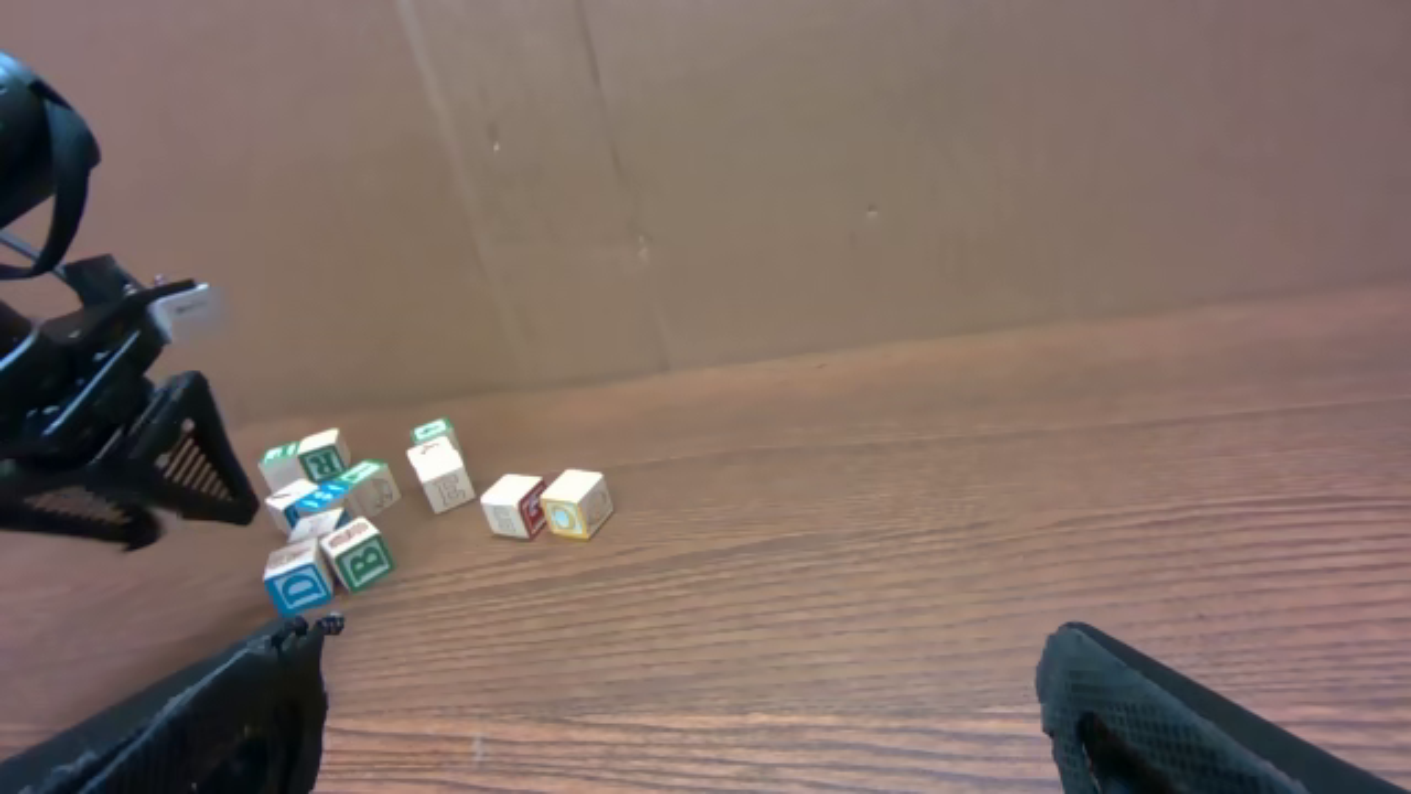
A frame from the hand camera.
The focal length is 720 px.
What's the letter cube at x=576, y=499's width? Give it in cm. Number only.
4.6
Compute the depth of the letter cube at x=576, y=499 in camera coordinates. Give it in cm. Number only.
43.2
